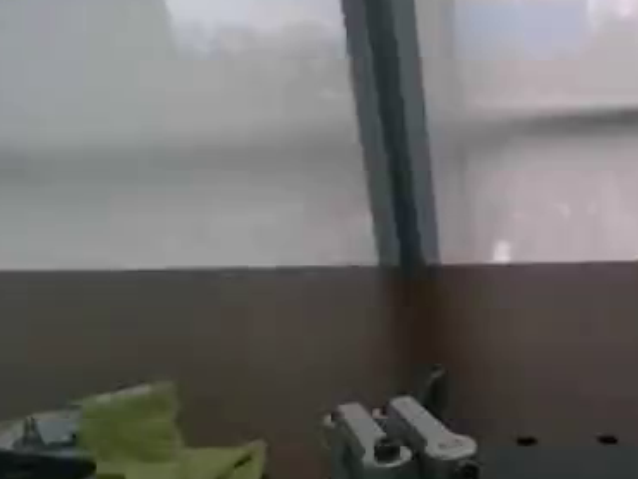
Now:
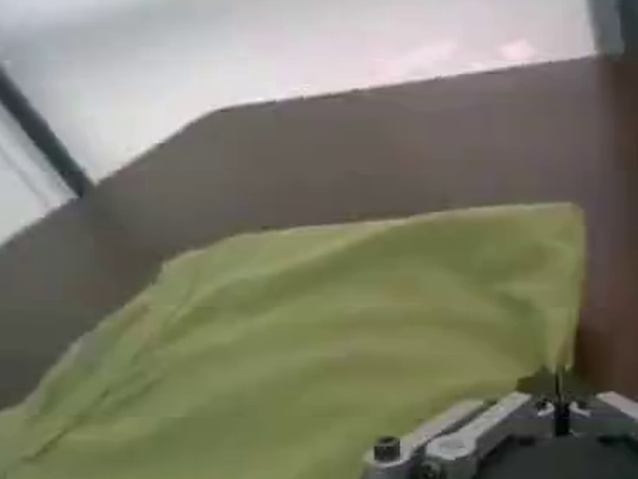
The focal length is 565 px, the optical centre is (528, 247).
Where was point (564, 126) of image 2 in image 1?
[310, 335]
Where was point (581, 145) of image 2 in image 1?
[316, 353]
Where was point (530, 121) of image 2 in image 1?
[285, 328]
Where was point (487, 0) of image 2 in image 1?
[285, 216]
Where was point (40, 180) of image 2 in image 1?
out of view
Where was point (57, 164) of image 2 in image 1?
out of view
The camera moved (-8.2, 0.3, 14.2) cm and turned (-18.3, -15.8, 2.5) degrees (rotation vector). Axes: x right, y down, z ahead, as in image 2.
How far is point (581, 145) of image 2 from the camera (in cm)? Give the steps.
Same point in image 1: (316, 353)
Lens distortion: small
With the camera's turn undone = (316, 353) rotated by (18.3, 15.8, -2.5) degrees = (484, 174)
Parallax in x = 484 - 581 = -97 px
Pixels from centre = 484 - 528 = -44 px
Depth = (focal length × move right - pixels from centre × move ahead) / parallax = (565 × (-8.2) - (-44) × 14.2) / (-97) = (-4633 - (-624.8)) / (-97) = -4008.2 / (-97) = 41.3 cm
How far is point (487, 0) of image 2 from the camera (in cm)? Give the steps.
Same point in image 1: (285, 216)
Lens distortion: small
With the camera's turn undone = (285, 216) rotated by (18.3, 15.8, -2.5) degrees = (440, 42)
Parallax in x = 440 - 487 = -47 px
Pixels from centre = 440 - 528 = -88 px
Depth = (focal length × move right - pixels from centre × move ahead) / parallax = (565 × (-8.2) - (-88) × 14.2) / (-47) = (-4633 - (-1249.6)) / (-47) = -3383.4 / (-47) = 72.0 cm
